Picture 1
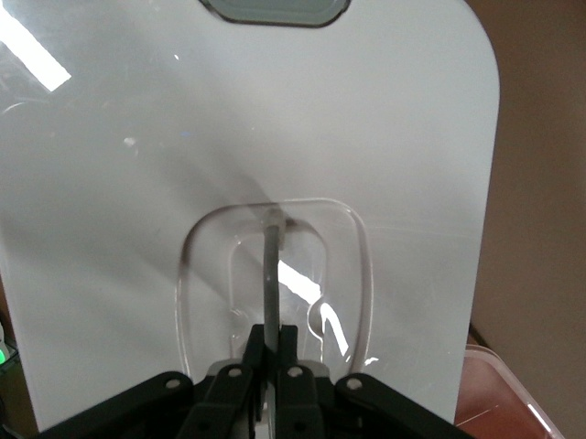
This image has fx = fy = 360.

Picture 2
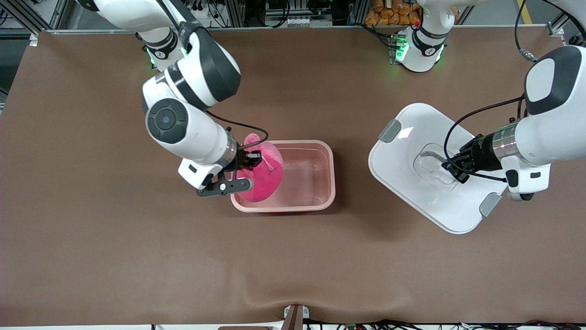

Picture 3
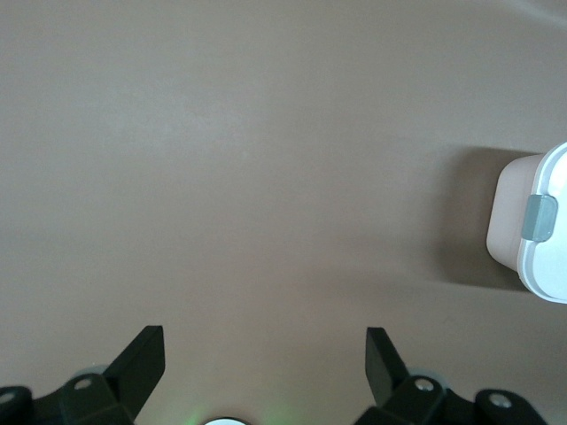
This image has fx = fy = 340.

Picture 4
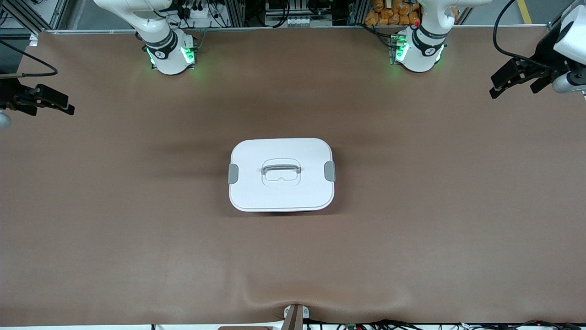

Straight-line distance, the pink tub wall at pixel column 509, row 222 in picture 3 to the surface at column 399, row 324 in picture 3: twenty-seven centimetres.
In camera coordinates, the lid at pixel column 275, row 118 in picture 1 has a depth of nineteen centimetres.
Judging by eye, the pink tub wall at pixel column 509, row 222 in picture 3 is fifty-five centimetres from the camera.
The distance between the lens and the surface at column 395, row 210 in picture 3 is sixty-three centimetres.
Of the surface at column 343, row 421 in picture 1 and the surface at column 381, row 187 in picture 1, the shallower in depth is the surface at column 343, row 421 in picture 1.
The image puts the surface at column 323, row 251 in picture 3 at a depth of sixty-four centimetres.
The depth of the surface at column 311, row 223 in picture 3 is sixty-four centimetres.
